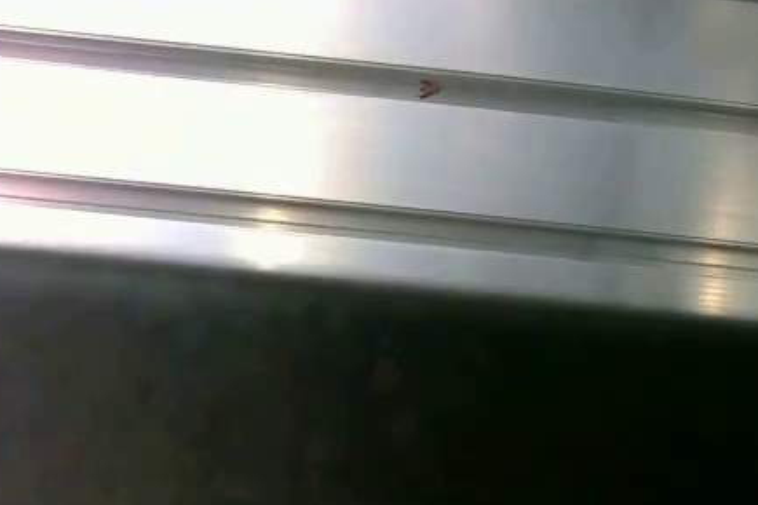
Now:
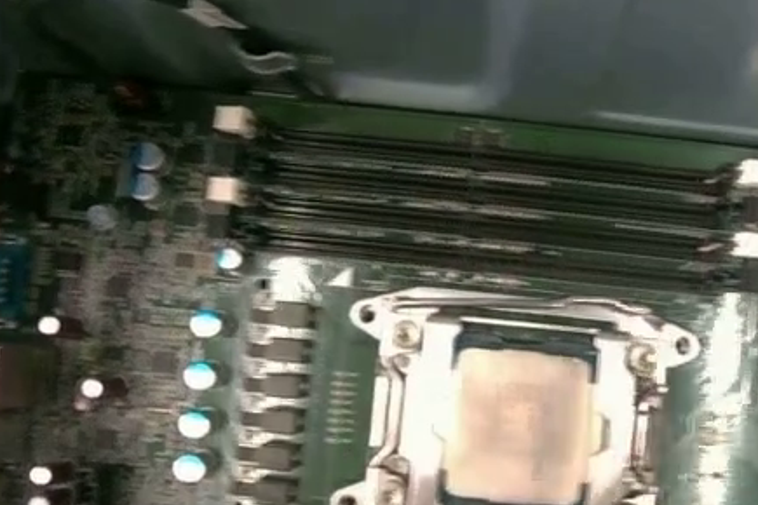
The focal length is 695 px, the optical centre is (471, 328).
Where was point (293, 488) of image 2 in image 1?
out of view
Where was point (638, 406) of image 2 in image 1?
out of view
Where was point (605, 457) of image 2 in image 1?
out of view
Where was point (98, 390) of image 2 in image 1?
out of view
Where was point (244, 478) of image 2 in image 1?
out of view
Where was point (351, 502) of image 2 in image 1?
out of view
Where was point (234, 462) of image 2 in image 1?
out of view
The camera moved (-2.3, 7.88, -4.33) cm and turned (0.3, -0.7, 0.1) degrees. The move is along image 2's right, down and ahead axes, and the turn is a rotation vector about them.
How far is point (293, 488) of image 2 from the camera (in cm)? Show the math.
Match in image 1: out of view, so can't triangulate
Depth ≈ 20.0 cm
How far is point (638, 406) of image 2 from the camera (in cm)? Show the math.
Match in image 1: out of view, so can't triangulate
Depth ≈ 19.9 cm
